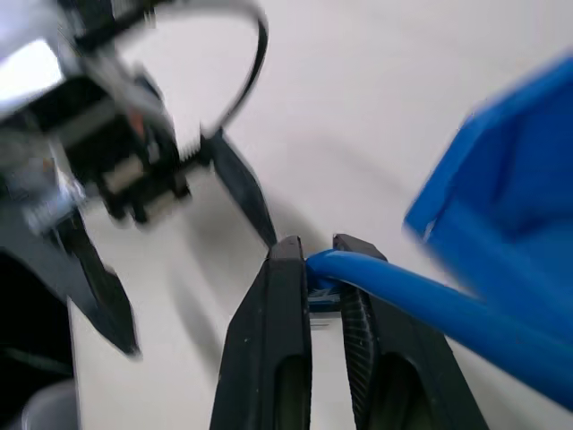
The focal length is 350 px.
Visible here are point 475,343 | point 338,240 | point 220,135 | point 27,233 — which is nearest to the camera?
point 475,343

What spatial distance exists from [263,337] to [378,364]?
20 millimetres

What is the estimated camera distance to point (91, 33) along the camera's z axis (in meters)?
0.125

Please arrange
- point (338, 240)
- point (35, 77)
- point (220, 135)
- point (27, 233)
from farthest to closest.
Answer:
point (220, 135), point (27, 233), point (35, 77), point (338, 240)

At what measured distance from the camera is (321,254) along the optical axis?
79mm

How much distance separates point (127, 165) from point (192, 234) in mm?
115

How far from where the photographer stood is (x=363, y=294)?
7.0 cm

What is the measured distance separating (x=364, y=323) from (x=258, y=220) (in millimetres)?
125

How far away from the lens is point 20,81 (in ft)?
0.368

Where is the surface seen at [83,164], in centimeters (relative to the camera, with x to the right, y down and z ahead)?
(-9.0, -2.3, 15.8)

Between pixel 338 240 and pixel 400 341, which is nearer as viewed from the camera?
pixel 400 341

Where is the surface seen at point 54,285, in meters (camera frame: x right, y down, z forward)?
(-0.095, 0.029, 0.146)

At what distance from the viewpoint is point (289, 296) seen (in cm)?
6.8

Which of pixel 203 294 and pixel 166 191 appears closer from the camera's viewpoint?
pixel 166 191

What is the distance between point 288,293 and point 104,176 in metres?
0.128

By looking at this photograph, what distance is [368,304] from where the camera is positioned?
0.222 feet

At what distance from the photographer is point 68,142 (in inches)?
5.88

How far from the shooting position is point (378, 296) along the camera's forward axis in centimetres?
6.3

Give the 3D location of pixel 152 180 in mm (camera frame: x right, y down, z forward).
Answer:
(-65, -17, 176)

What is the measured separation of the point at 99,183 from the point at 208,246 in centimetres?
11.4

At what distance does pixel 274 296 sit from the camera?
6.8cm

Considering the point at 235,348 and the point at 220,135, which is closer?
the point at 235,348
